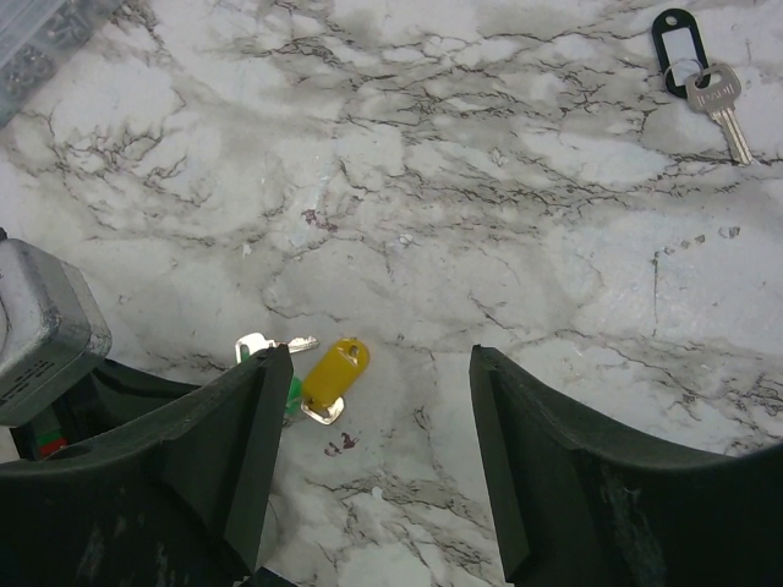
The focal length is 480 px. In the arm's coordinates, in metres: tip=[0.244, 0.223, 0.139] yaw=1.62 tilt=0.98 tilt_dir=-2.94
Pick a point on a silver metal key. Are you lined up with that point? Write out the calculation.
Silver metal key: pixel (716, 98)
Where the gripper would land if it went straight down: (435, 351)
Offset right in the image ≈ 0.148 m
Offset up in the image ≈ 0.127 m
Image right, in the arm's axes = (cos(yaw), sin(yaw)) = (cos(1.62), sin(1.62)) = (-0.049, 0.999)
Image up, in the arm's axes = (-sin(yaw), cos(yaw)) = (-0.999, -0.049)
Move = offset right × image right + offset up × image up = 0.148 × (-0.049, 0.999) + 0.127 × (-0.999, -0.049) = (-0.134, 0.142) m
Goal = tip + move = (0.244, 0.223) + (-0.134, 0.142) = (0.110, 0.365) m
Distance to move = √((-0.134)² + 0.142²) = 0.195 m
Lined up (within 0.02 m)? 0.195 ≥ 0.02, so no
